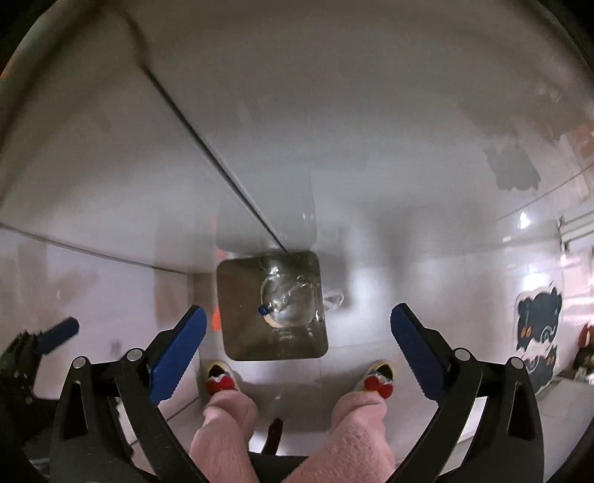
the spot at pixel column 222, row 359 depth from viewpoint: 74.5 cm.
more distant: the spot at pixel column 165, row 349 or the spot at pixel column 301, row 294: The spot at pixel column 301, row 294.
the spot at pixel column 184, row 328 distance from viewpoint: 8.4 cm.
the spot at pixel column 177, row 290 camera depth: 62.7 cm.
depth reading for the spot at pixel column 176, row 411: 47.4 cm.
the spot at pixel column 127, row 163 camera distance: 10.0 cm.
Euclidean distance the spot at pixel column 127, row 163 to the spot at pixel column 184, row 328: 9.9 cm.
